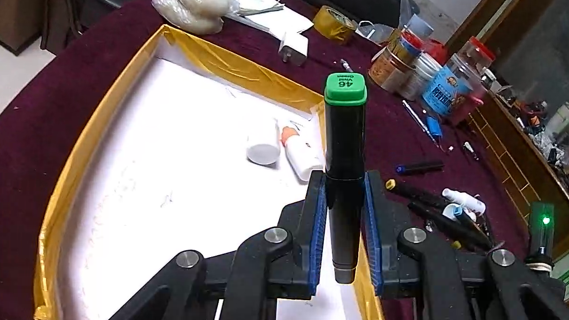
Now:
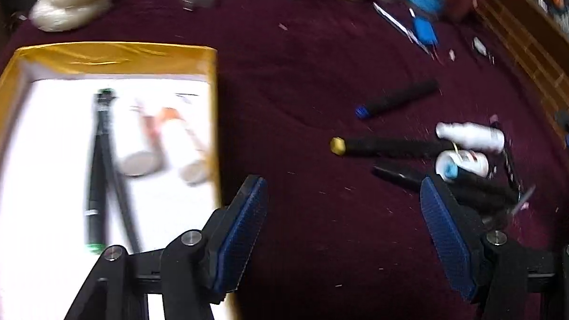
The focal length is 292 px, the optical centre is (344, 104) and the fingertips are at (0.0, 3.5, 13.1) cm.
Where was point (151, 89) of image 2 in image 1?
[269, 109]
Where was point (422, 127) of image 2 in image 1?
[434, 188]
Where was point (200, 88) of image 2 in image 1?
[306, 123]
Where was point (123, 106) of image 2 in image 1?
[251, 112]
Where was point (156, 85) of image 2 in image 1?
[273, 108]
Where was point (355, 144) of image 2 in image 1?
[399, 186]
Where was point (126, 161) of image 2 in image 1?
[262, 151]
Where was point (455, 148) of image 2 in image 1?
[456, 203]
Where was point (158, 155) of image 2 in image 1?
[277, 156]
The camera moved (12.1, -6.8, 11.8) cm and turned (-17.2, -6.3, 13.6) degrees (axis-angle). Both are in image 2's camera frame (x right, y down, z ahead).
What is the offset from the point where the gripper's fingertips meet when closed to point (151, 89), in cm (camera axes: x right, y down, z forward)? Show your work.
Same point in image 1: (269, 109)
Lens distortion: too large to triangulate
Depth ≈ 23.0 cm
Right of the camera ≈ -18.0 cm
Down from the camera ≈ -1.5 cm
From the fingertips = (right, down, depth) − fingertips = (-18.0, -1.5, 23.0) − (0.0, 3.5, 13.1) = (-18.0, -5.0, 9.9) cm
Between the fingers? no
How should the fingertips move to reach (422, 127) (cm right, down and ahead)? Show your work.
Same point in image 1: (434, 188)
Lens distortion: too large to triangulate
Depth ≈ 34.0 cm
Right of the camera ≈ 9.4 cm
Down from the camera ≈ 2.7 cm
From the fingertips = (right, down, depth) − fingertips = (9.4, 2.7, 34.0) − (0.0, 3.5, 13.1) = (9.4, -0.8, 20.9) cm
Between the fingers? no
